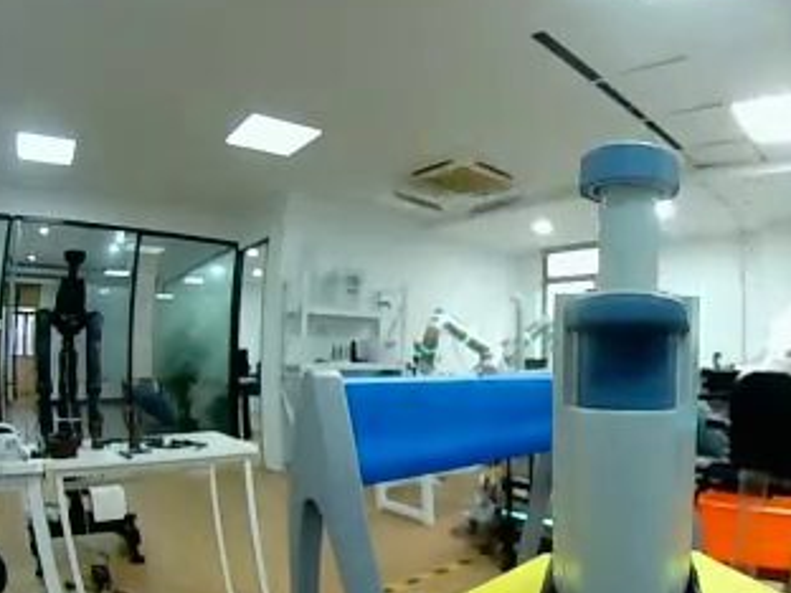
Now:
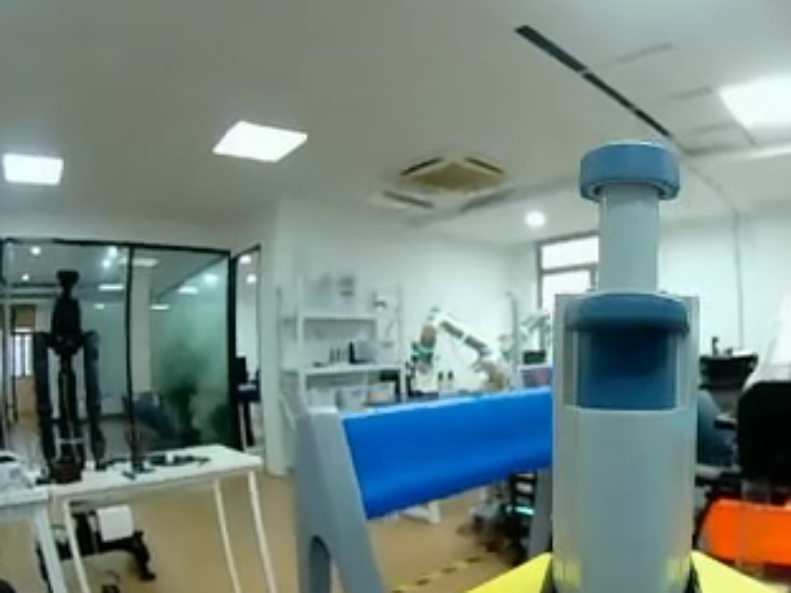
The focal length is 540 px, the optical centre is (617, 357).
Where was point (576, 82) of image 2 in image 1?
[590, 91]
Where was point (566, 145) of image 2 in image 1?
[573, 151]
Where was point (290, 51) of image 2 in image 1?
[307, 46]
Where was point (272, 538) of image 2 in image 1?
[265, 528]
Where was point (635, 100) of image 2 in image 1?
[647, 111]
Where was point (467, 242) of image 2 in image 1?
[474, 246]
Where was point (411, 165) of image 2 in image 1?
[422, 167]
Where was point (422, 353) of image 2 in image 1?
[423, 354]
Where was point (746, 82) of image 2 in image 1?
[758, 96]
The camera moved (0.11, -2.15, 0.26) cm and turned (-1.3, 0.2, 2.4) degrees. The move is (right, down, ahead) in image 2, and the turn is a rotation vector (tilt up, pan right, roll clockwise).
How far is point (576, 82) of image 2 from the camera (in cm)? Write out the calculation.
Match in image 1: (590, 91)
Lens distortion: too large to triangulate
Depth ~ 287.1 cm
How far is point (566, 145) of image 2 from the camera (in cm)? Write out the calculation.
Match in image 1: (573, 151)
Lens distortion: too large to triangulate
Depth ~ 386.7 cm
